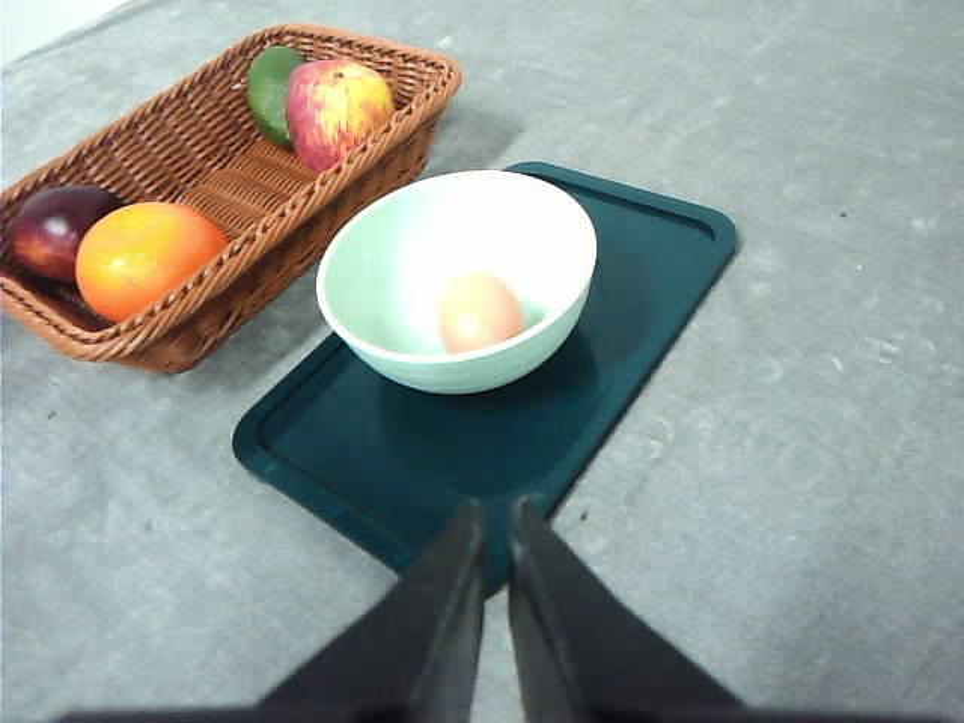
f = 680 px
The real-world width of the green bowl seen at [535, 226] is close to 0.128m.
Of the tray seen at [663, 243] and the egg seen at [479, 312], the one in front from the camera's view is the egg.
